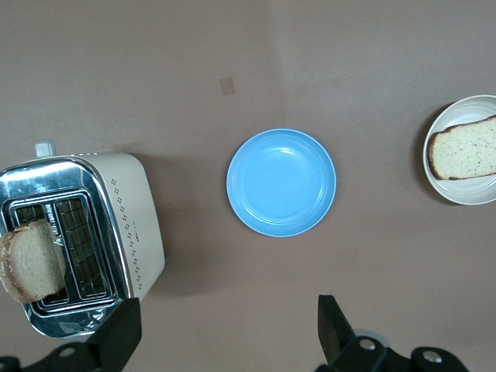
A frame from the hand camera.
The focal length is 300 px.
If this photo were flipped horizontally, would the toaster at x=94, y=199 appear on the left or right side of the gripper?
right

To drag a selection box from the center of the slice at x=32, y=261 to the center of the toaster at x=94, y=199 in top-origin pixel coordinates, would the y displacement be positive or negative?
negative

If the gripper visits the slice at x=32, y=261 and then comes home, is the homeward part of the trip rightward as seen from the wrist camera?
yes

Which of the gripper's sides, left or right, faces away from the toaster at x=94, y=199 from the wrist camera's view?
right

